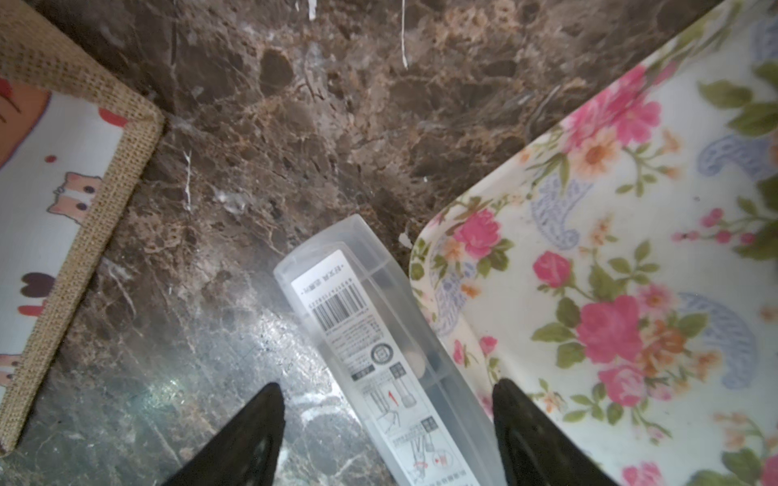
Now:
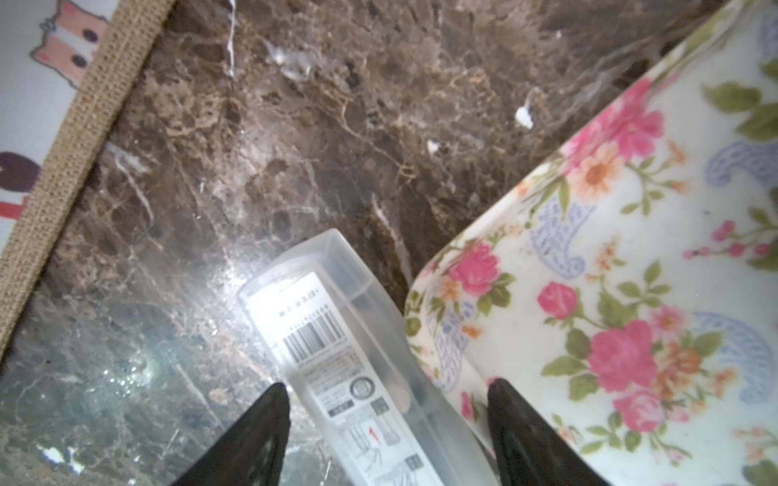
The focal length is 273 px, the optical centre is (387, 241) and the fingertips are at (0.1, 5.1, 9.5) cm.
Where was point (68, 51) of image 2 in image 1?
[74, 202]
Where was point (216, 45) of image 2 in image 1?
[177, 189]
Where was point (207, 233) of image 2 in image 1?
[174, 325]
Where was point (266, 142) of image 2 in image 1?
[215, 258]
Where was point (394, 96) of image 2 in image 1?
[306, 225]
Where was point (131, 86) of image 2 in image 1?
[118, 219]
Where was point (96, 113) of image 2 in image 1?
[93, 240]
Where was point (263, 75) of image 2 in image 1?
[211, 209]
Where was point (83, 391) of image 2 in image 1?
[85, 446]
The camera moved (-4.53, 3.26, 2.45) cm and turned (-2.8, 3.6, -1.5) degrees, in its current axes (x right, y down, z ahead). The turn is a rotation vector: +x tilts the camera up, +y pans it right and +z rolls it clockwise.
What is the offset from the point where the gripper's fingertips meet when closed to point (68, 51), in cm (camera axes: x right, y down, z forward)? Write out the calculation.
Match in image 1: (74, 202)
Lens distortion: small
Corrected for the turn = (74, 202) rotated by (2.8, -3.6, 1.5) degrees = (29, 175)
Parallax in y = 175 - 51 = 124 px
Pixels from centre = 175 - 241 = -66 px
Depth = (focal length * move down - pixels from centre * move ahead) / parallax = (273 * 3.26 - (-66) * 2.45) / 124 = (889.98 - (-161.7)) / 124 = 1051.68 / 124 = 8.5 cm
Right of the camera ≈ -9.9 cm
Down from the camera ≈ -5.5 cm
Offset = (right, down, depth) - fingertips = (-9.9, -5.5, 8.5) - (0.1, 5.1, 9.5) = (-10.0, -10.6, -1.0) cm
Between the fingers? no
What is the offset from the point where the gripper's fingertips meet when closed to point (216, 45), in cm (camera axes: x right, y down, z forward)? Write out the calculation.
Match in image 1: (177, 189)
Lens distortion: small
Corrected for the turn = (177, 189) rotated by (2.8, -3.6, 1.5) degrees = (147, 166)
Parallax in y = 166 - 45 = 121 px
Pixels from centre = 166 - 241 = -75 px
Depth = (focal length * move down - pixels from centre * move ahead) / parallax = (273 * 3.26 - (-75) * 2.45) / 121 = (889.98 - (-183.75)) / 121 = 1073.73 / 121 = 8.9 cm
Right of the camera ≈ -5.6 cm
Down from the camera ≈ -5.9 cm
Offset = (right, down, depth) - fingertips = (-5.6, -5.9, 8.9) - (0.1, 5.1, 9.5) = (-5.7, -11.0, -0.6) cm
Between the fingers? no
